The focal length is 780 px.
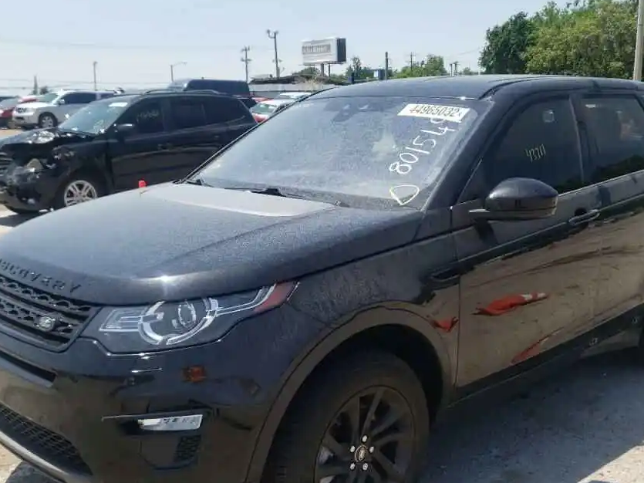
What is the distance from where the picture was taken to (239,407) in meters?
2.54

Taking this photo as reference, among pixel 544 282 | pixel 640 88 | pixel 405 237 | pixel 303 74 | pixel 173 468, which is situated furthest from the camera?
pixel 303 74

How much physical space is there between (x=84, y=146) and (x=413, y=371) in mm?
8326

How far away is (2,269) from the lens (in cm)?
308

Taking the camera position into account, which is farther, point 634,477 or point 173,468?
point 634,477

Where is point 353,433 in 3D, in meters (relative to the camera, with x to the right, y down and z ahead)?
(0.12, 0.74, 2.97)

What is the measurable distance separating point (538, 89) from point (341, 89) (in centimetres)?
112

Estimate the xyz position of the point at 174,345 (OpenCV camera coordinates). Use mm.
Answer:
(-478, 337, 2528)

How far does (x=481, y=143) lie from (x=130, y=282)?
174 cm

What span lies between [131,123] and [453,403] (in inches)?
335

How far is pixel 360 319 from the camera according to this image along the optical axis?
287cm

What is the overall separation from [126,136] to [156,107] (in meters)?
0.70

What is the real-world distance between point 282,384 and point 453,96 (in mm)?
1904

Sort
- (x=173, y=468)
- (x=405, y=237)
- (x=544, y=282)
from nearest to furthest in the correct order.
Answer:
(x=173, y=468)
(x=405, y=237)
(x=544, y=282)

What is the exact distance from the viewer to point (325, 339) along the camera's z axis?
9.00ft

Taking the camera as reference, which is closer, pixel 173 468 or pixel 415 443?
pixel 173 468

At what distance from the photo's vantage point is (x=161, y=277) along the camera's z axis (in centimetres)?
266

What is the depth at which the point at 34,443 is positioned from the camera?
9.24ft

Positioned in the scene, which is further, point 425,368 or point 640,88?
point 640,88

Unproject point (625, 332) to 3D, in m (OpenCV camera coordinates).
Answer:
(1.78, 0.54, 4.58)

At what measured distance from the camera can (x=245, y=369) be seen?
8.36 feet

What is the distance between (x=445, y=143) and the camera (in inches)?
141

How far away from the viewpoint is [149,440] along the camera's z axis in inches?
99.4
